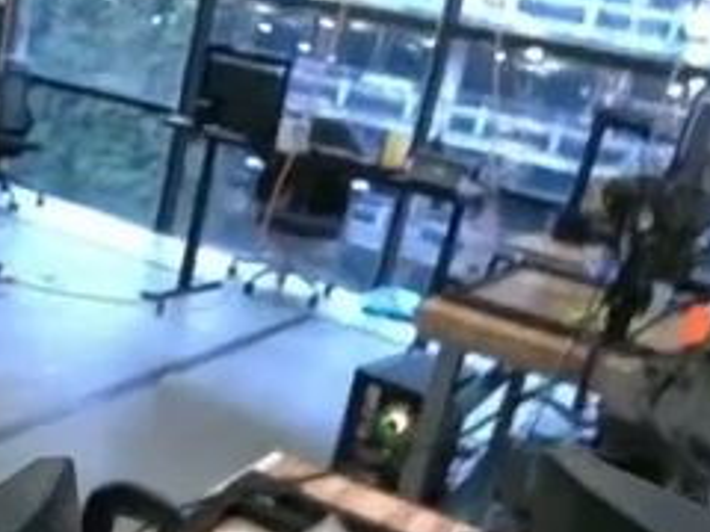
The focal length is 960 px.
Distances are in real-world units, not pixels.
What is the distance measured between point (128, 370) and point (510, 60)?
7.934ft

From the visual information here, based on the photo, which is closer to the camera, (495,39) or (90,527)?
(90,527)

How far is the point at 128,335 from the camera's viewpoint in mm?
4003

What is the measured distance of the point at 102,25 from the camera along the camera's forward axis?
17.294 ft

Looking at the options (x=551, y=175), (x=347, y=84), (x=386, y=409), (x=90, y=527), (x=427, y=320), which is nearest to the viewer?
(x=90, y=527)

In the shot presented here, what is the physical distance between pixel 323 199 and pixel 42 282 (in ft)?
4.551

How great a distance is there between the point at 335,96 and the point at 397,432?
2.684m

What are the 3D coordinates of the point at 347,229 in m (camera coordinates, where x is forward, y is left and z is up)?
(4.980, 0.057, 0.183)

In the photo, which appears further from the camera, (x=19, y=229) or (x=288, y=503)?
(x=19, y=229)

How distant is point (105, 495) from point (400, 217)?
13.507 feet

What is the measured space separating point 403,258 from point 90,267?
5.249 ft

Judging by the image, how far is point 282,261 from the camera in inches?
200.15

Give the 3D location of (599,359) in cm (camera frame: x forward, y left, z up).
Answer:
(202.9, -48.5, -19.3)

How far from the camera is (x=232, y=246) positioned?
512.1cm

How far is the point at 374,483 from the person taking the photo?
8.869 ft

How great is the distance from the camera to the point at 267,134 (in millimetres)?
3971

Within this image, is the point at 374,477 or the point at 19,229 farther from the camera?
the point at 19,229

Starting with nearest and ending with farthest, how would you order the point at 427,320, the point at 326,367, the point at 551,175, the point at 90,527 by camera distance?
the point at 90,527
the point at 427,320
the point at 326,367
the point at 551,175

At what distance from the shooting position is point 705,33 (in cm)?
456.6

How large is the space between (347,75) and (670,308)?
2.904 meters

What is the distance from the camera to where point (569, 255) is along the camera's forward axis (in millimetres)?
2864

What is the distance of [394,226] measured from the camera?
4960 millimetres

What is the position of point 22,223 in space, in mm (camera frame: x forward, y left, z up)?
(5228, 1879, 245)
